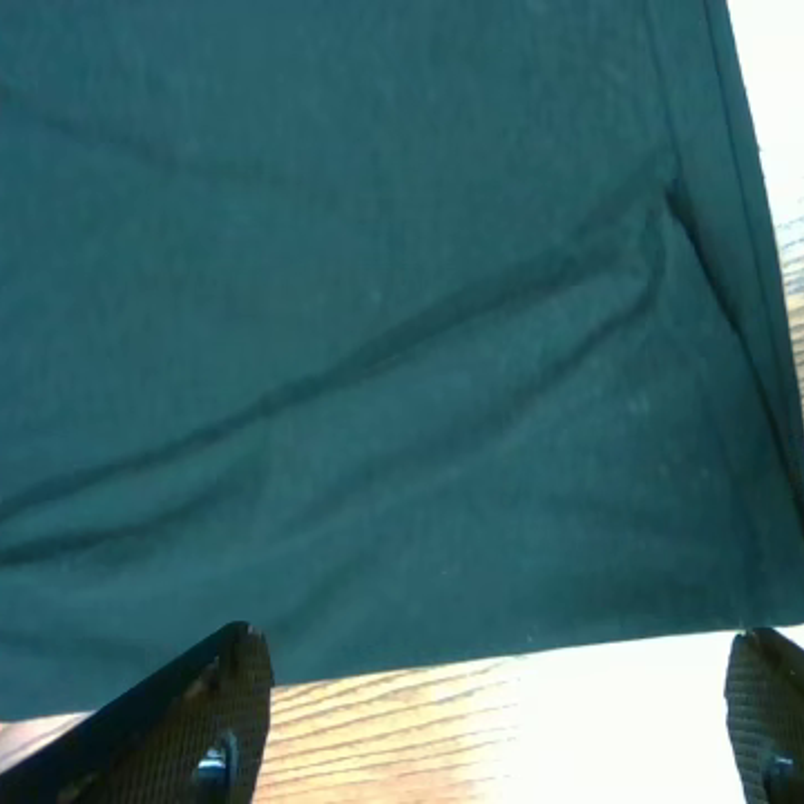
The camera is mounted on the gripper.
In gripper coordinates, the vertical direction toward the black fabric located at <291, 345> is down.
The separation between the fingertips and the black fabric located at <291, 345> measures 23.1 cm.
